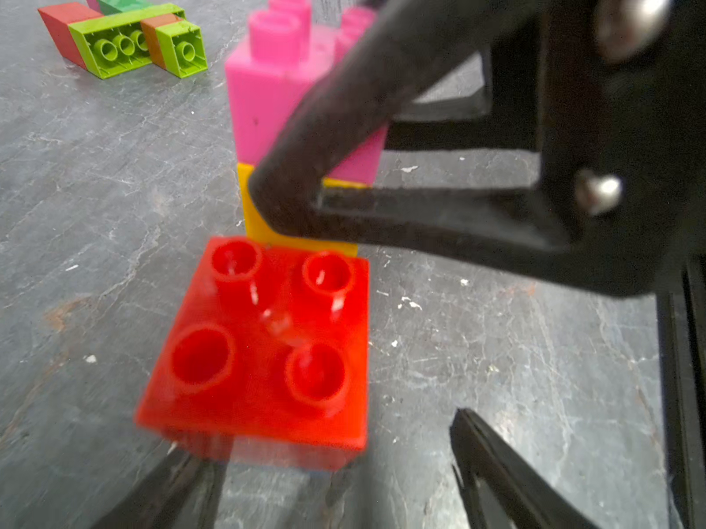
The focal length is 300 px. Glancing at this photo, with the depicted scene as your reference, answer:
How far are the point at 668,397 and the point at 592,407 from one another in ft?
0.163

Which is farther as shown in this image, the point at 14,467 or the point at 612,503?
the point at 612,503

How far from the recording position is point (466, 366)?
0.155 metres

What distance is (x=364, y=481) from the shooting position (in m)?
0.119

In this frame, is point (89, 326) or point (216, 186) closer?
point (89, 326)

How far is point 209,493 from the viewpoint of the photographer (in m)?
0.081

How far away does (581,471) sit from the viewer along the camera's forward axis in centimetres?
13.6

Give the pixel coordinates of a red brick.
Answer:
(260, 348)

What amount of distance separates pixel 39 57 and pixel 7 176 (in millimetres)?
153

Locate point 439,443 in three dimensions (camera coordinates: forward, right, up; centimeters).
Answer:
(13.2, 3.8, -7.4)

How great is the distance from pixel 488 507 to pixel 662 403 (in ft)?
0.494

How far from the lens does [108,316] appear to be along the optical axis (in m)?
0.138

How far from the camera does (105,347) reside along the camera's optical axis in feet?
0.428

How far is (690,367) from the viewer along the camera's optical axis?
0.180 m

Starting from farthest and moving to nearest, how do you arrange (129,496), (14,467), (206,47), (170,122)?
1. (206,47)
2. (170,122)
3. (14,467)
4. (129,496)

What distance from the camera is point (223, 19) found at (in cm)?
35.7

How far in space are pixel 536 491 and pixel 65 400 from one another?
166 mm

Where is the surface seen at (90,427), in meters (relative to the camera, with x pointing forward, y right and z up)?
(0.113, -0.105, -0.061)
